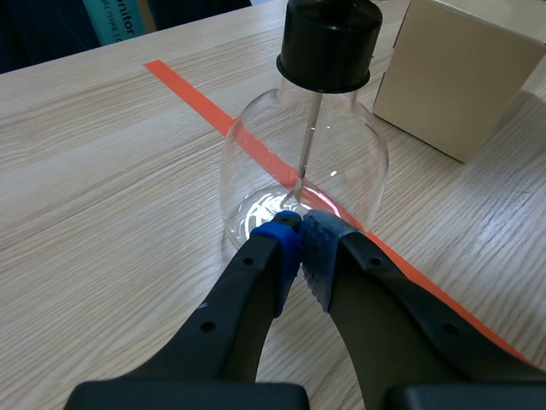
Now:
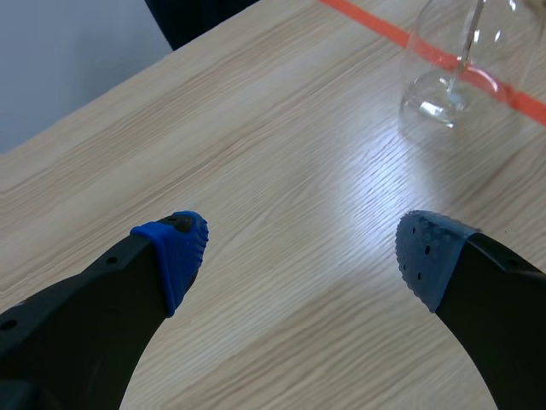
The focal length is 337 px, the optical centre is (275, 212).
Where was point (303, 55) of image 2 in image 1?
[108, 139]
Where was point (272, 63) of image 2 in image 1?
[60, 143]
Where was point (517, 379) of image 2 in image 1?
on the gripper
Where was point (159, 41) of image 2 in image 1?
out of view
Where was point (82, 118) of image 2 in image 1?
out of view
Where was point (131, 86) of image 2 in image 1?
out of view
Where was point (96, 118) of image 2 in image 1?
out of view
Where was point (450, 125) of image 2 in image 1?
hidden
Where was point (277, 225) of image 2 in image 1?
out of view
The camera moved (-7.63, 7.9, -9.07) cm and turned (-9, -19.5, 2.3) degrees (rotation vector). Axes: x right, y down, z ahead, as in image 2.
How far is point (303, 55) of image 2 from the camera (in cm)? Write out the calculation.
Same point in image 1: (108, 139)
Lens distortion: small
Corrected for the turn = (108, 139) rotated by (9, 19.5, -2.3) degrees = (227, 96)
Shift in x = 227 − 303 = -76 px
Pixels from centre = 227 − 275 = -48 px
Depth = (focal length × move right − pixels from centre × move ahead) ÷ shift = (337 × (-7.63) − (-48) × (-9.07)) ÷ (-76) = (-2571.31 − 435.36) ÷ (-76) = -3006.67 ÷ (-76) = 39.6 cm
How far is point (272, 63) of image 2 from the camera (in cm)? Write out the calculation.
Same point in image 1: (60, 143)
Lens distortion: small
Corrected for the turn = (60, 143) rotated by (9, 19.5, -2.3) degrees = (189, 105)
Shift in x = 189 − 272 = -83 px
Pixels from centre = 189 − 275 = -86 px
Depth = (focal length × move right − pixels from centre × move ahead) ÷ shift = (337 × (-7.63) − (-86) × (-9.07)) ÷ (-83) = (-2571.31 − 780.02) ÷ (-83) = -3351.33 ÷ (-83) = 40.4 cm
